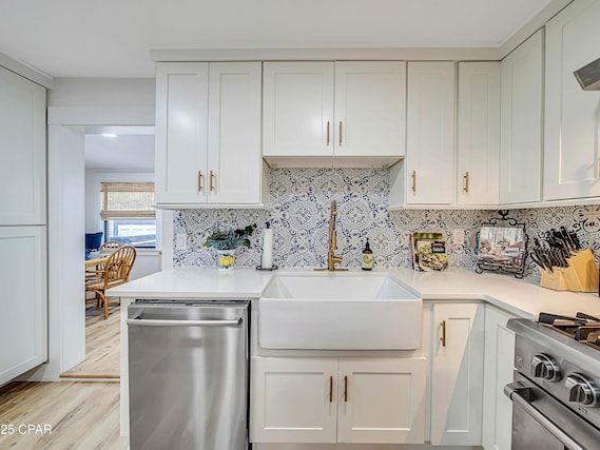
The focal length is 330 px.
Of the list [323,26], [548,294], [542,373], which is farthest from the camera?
[323,26]

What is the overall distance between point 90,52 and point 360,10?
1691mm

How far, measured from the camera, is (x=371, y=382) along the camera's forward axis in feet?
5.19

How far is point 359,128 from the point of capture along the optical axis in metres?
1.97

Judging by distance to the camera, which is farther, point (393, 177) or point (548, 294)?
point (393, 177)

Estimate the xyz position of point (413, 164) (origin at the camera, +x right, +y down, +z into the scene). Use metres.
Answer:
(0.69, -0.36, 1.97)

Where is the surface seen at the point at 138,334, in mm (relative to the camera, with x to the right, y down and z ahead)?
(-770, 525, 1616)

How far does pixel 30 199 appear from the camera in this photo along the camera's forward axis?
2469 mm

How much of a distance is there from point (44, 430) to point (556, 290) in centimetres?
299

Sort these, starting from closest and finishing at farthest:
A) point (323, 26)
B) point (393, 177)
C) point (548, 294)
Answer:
point (548, 294) < point (323, 26) < point (393, 177)

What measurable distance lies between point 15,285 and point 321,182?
2.23 metres

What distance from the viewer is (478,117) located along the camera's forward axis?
6.36 feet

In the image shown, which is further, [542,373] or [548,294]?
[548,294]

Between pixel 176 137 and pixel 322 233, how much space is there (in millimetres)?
1128

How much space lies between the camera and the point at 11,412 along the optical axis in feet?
7.37

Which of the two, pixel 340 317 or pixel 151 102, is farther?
pixel 151 102

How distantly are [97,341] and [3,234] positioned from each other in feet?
5.34

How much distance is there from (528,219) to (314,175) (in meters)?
1.42

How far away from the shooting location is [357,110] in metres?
1.97

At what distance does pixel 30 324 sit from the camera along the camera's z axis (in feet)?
8.12

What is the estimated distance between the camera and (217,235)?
2.16 metres

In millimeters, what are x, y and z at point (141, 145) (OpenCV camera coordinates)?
(-2063, -1036, 4418)

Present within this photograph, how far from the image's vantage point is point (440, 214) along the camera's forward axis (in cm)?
228
